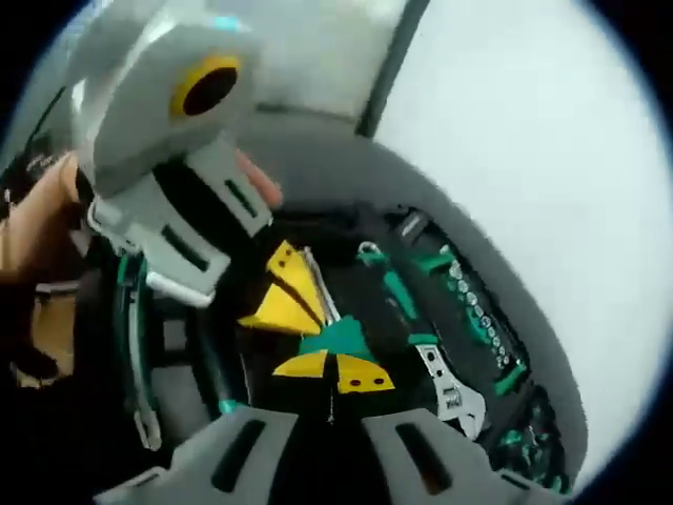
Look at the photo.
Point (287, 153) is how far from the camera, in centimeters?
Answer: 35 cm or so.
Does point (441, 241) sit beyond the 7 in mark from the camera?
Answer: yes
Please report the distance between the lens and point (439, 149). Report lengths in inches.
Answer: About 20 in from the camera.
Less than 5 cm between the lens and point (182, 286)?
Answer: no
